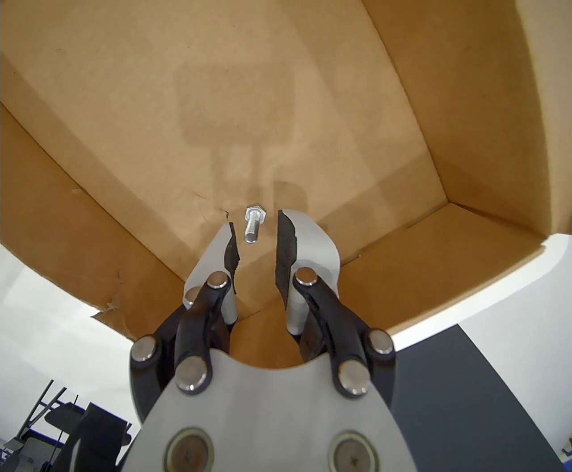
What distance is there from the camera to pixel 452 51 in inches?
3.20

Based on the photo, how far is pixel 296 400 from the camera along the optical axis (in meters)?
0.05

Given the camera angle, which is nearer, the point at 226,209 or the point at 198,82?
the point at 198,82

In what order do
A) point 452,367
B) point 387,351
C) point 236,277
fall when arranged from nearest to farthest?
point 387,351
point 236,277
point 452,367

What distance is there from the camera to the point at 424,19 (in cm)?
8.3

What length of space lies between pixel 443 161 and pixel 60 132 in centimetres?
24.5

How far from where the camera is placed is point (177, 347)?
63 millimetres

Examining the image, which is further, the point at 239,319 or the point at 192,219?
the point at 239,319

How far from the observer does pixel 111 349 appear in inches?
9.07

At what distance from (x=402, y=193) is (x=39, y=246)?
0.716 ft

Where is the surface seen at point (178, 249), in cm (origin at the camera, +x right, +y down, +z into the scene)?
(-7.8, 1.7, 16.7)

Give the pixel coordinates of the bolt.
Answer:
(251,228)

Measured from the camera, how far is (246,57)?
0.12m

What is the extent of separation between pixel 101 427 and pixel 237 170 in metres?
1.02

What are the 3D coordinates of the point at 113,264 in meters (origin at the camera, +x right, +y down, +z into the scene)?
(-0.106, 0.024, 0.136)

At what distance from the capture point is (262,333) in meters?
0.17

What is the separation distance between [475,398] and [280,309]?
745 millimetres

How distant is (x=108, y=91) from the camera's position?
12.1 cm
